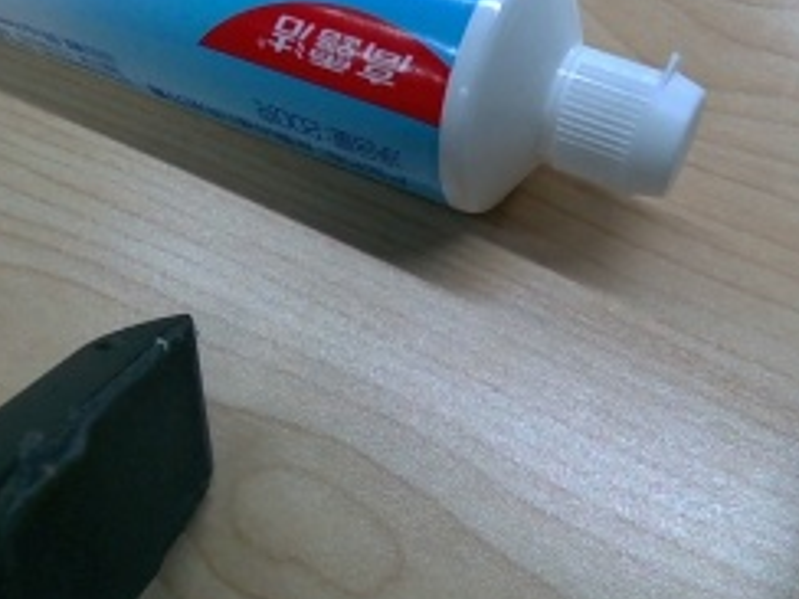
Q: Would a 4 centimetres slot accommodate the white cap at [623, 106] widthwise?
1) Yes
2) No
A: 1
